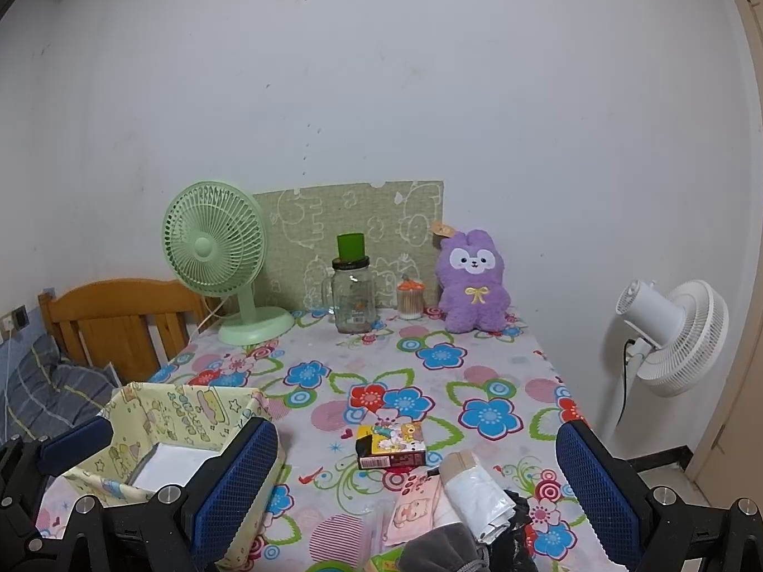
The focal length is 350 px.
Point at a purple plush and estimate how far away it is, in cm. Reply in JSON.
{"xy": [469, 268], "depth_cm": 64.8}
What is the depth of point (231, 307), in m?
0.777
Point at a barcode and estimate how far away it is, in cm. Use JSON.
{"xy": [373, 462], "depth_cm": 33.3}
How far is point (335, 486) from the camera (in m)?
0.315
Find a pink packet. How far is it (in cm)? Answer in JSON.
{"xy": [413, 509], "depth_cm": 25.4}
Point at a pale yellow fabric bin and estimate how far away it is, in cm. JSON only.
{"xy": [147, 414], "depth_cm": 31.4}
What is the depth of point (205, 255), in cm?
50.2
